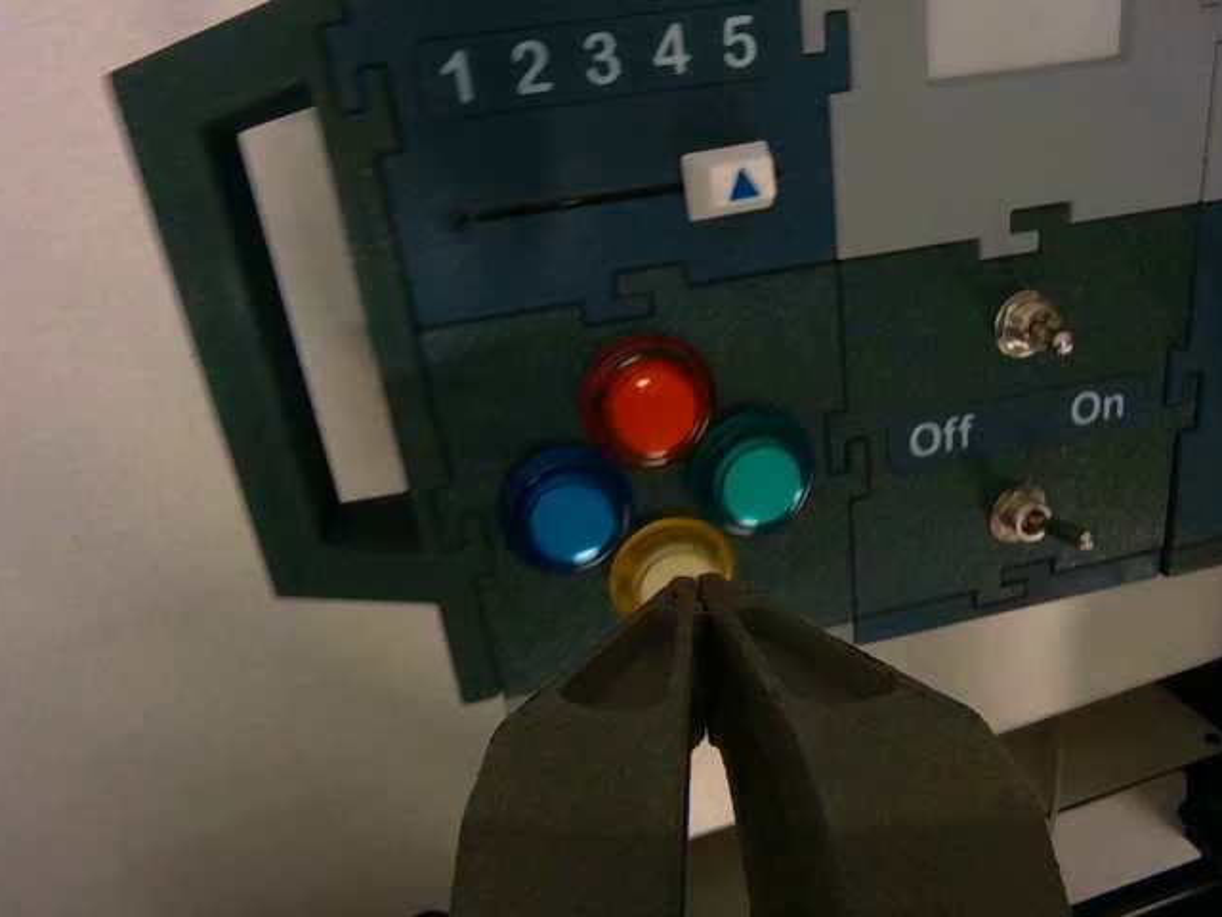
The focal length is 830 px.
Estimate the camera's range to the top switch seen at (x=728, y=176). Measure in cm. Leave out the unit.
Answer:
17.1
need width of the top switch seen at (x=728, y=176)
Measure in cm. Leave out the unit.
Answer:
1.9
